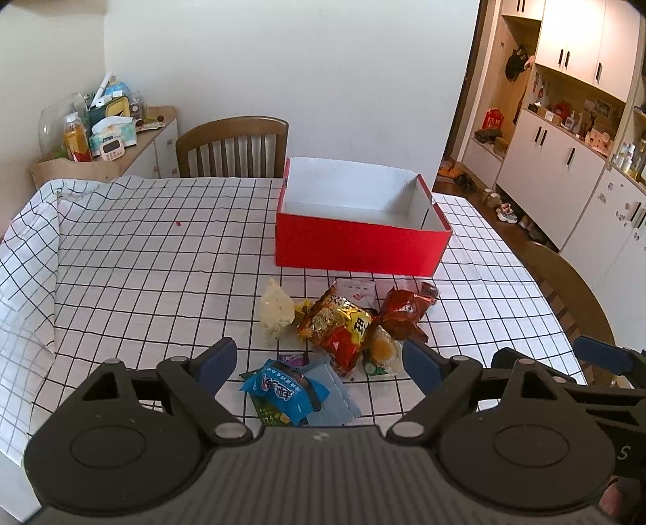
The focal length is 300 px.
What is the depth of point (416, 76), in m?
1.09
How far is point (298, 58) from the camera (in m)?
1.01
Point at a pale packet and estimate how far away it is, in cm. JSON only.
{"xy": [277, 309], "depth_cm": 38.7}
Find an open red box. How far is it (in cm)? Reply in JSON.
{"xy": [359, 246], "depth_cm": 46.8}
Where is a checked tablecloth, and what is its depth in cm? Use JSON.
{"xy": [141, 263], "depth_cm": 48.6}
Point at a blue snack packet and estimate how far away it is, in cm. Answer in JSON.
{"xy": [283, 388], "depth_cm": 30.3}
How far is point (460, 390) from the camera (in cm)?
7.3
